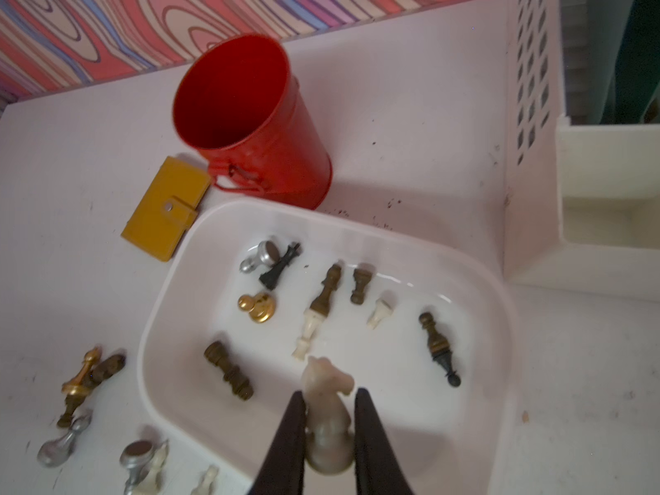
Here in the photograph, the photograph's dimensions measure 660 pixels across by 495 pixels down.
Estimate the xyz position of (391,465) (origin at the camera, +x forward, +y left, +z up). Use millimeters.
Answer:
(63, -14, -46)

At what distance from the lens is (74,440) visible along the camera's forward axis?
28.2 centimetres

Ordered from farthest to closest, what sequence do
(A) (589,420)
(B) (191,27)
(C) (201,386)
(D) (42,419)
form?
(B) (191,27) → (D) (42,419) → (C) (201,386) → (A) (589,420)

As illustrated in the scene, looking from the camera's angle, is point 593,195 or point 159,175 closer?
point 593,195

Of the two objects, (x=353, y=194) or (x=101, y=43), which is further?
(x=101, y=43)

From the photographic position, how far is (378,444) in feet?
0.228

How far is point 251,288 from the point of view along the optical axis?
0.909 feet

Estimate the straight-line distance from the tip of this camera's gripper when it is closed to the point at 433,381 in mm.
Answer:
148

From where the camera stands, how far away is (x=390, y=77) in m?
0.309

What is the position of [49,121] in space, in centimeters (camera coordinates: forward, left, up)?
(46.9, 47.7, 20.0)

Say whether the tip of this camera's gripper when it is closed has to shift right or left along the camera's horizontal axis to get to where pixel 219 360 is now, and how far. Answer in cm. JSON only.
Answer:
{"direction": "left", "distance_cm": 10.2}

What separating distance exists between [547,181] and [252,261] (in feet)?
0.793

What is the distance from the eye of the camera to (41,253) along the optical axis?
1.240 feet

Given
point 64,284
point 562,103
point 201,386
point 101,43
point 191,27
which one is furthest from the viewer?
point 101,43

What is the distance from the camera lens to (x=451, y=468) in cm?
18.8

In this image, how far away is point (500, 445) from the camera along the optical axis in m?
0.149

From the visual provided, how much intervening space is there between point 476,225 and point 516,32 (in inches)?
6.81

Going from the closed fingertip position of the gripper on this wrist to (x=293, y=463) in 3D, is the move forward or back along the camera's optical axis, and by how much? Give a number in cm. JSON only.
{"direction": "back", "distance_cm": 3.0}

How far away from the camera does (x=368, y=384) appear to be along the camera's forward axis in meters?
0.224

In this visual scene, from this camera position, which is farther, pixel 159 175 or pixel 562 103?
pixel 159 175

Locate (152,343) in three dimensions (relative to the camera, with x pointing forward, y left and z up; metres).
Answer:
(0.223, 0.143, -0.072)

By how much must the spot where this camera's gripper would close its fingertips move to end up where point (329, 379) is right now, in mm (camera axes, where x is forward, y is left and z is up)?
(4, 1, 6)

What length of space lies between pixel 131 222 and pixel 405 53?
36.5 cm

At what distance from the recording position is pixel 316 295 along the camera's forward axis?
257 millimetres

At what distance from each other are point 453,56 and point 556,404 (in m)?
0.311

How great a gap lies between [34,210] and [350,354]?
50.5 centimetres

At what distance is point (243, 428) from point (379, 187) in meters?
0.228
